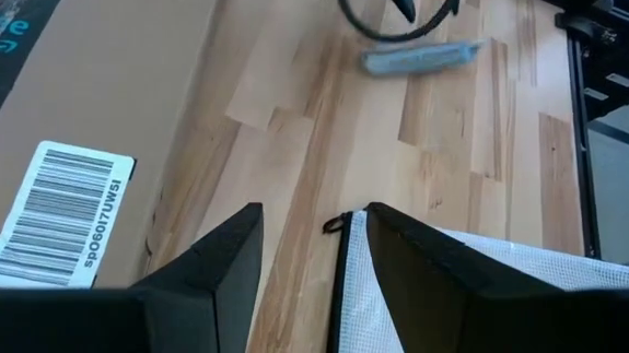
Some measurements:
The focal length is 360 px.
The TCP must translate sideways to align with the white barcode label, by 0.132 m left.
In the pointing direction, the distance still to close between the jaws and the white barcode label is 0.067 m.
